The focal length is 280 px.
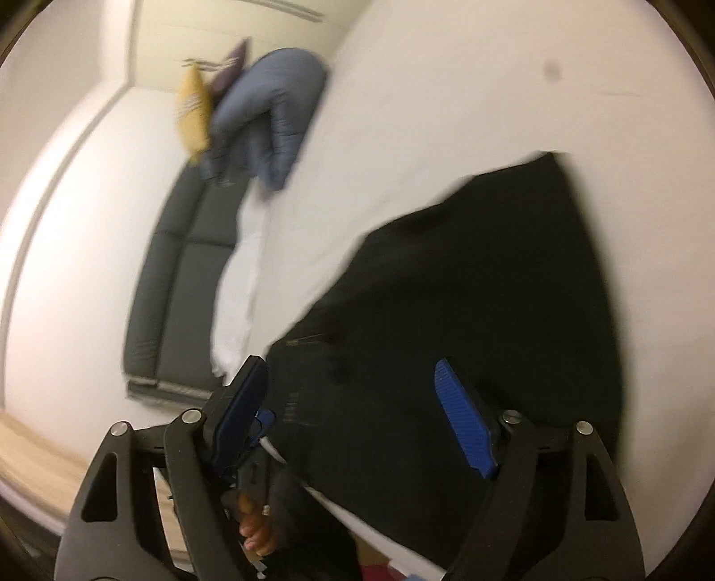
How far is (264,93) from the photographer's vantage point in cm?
69.8

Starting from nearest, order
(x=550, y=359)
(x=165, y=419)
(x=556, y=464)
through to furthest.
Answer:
(x=556, y=464) → (x=550, y=359) → (x=165, y=419)

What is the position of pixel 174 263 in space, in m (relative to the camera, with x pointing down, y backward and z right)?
(-0.236, -1.566, -1.217)

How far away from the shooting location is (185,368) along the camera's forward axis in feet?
4.651

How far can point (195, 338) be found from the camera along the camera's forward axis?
1.516 metres

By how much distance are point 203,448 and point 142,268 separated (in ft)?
6.157

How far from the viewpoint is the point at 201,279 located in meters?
1.643

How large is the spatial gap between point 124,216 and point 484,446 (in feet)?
7.167

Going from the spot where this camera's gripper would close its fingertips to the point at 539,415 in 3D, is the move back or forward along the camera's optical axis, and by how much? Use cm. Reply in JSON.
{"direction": "back", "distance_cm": 4.0}

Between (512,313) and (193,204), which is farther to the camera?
(193,204)

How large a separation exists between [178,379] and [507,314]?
1.755 meters

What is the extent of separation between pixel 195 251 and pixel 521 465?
6.592 ft

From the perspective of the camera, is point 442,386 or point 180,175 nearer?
point 442,386

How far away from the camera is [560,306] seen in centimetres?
9.7

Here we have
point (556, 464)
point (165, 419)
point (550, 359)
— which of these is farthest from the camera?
point (165, 419)

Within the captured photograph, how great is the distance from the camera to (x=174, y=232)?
1602mm

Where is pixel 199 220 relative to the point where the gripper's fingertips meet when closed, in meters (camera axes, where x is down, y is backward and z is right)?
(-0.590, -1.565, -1.119)

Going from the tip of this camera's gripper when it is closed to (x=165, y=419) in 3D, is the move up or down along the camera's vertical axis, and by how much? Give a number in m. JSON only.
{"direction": "down", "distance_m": 0.681}

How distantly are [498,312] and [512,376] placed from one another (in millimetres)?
33

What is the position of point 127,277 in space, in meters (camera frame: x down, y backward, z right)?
(-0.135, -1.322, -1.457)

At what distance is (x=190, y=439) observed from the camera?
0.198 feet

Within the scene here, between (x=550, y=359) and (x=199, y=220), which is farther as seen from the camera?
(x=199, y=220)

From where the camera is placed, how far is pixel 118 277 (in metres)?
1.285

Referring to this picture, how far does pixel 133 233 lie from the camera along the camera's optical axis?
139.1cm

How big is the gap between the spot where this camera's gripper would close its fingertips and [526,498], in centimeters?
9.5

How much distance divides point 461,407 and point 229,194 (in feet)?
6.813

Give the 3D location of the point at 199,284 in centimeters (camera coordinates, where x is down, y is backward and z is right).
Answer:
(-9.0, -163.2, -103.8)
